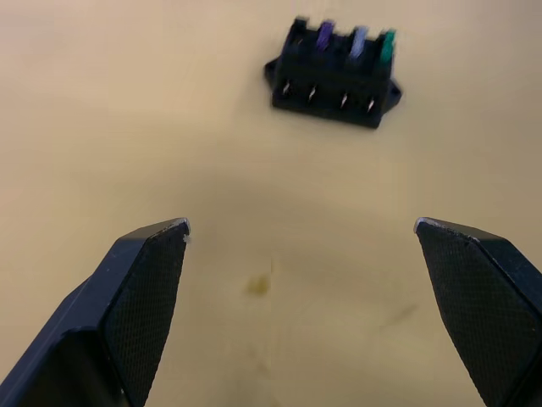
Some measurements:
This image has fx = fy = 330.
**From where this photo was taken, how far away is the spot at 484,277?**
7cm

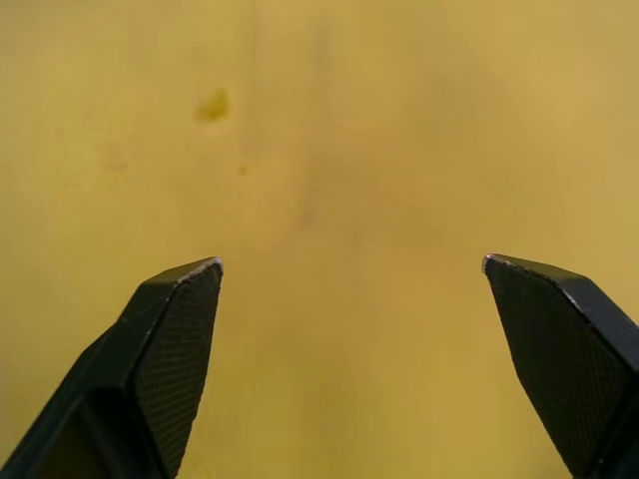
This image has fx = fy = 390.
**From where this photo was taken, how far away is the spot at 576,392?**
7cm

